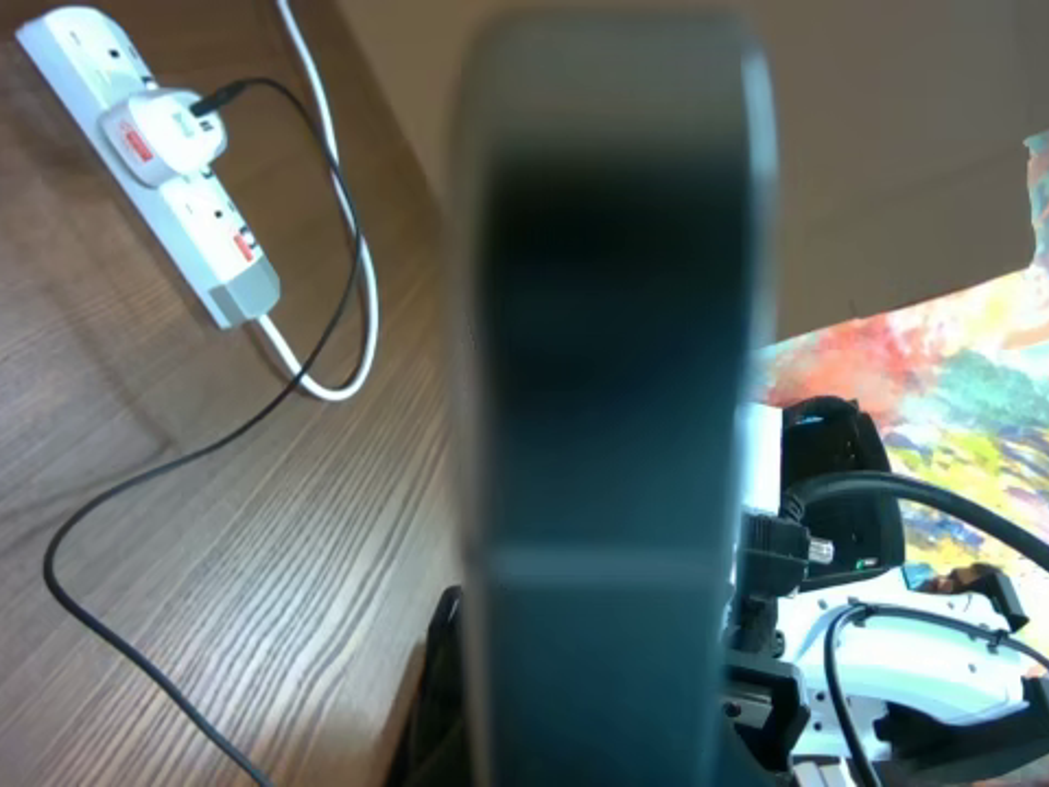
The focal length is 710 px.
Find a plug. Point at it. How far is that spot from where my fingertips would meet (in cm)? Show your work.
Where the fingertips would meet: pixel (594, 646), depth: about 9.5 cm
Plug: pixel (167, 141), depth: about 41.4 cm
Ahead = object depth - fingertip depth = 41.4 - 9.5 = 31.9 cm
Right of the fingertips: about -25.6 cm
Down from the fingertips: about -18.4 cm
Distance = sqrt(ahead^2 + right^2 + down^2) = sqrt(31.9^2 + (-25.6)^2 + (-18.4)^2) = 44.9 cm
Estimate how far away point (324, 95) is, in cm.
68.0
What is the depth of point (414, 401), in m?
0.695
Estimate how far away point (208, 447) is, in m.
0.452
